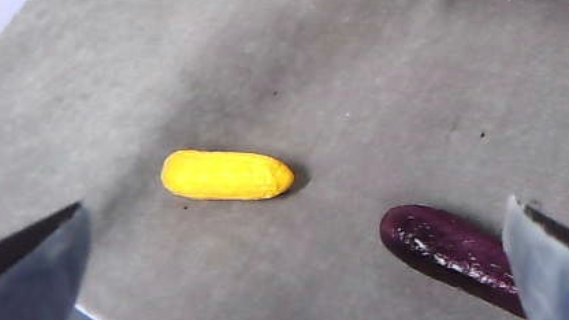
Which side of the corn are the gripper jaws on in the image, right or left?
right

Moving left or right — which one takes the gripper toward the eggplant?
right

Direction in the image for moving the corn to the eggplant? Answer up or down.
down

